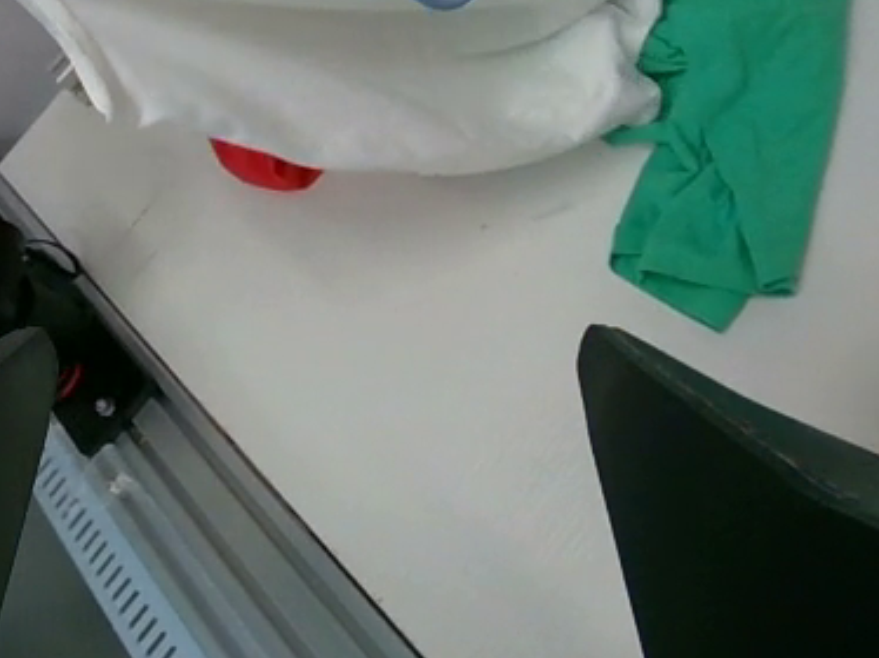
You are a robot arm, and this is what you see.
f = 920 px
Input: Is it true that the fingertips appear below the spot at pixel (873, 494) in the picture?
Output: no
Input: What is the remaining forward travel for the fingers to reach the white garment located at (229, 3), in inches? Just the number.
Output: 10
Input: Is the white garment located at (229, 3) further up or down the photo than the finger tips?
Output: up
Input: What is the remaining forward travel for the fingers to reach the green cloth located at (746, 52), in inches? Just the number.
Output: 12
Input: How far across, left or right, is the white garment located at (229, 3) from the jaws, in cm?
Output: 4 to the left
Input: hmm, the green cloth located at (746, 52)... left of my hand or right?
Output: right
